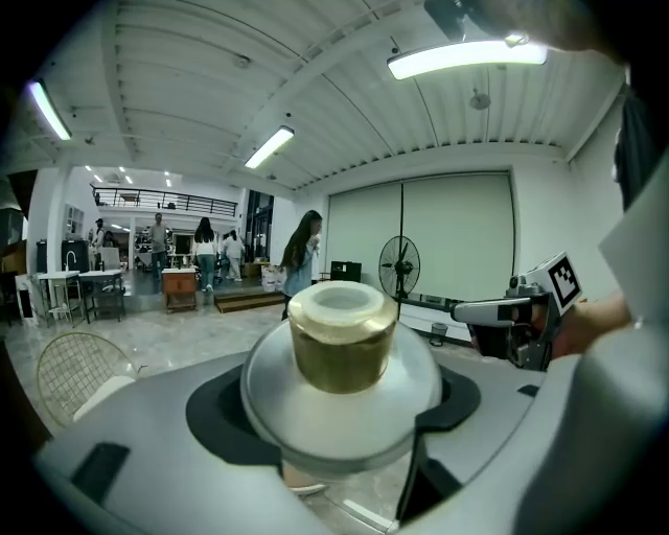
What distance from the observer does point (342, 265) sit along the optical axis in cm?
264.1

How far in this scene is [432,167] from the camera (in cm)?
196.6

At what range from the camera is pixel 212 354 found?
136.9 centimetres

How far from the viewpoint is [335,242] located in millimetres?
3575

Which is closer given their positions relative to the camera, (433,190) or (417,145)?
(417,145)

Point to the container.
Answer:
[342, 350]

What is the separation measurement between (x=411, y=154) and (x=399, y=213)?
40.72 inches

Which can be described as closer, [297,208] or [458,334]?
[458,334]

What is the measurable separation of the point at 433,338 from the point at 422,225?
5.798 ft

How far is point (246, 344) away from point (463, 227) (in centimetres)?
342.2

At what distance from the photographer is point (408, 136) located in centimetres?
174.5

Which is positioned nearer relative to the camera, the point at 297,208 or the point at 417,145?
the point at 417,145

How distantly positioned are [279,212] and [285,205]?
0.373 meters

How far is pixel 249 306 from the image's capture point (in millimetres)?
2942

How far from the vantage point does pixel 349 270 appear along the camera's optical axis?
2.633 metres

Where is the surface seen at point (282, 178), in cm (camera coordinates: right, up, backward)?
(-127.5, 215.0, -334.6)

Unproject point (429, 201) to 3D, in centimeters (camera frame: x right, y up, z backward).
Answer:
(151.5, 110.9, -226.4)

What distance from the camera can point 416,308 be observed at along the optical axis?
233.3 centimetres
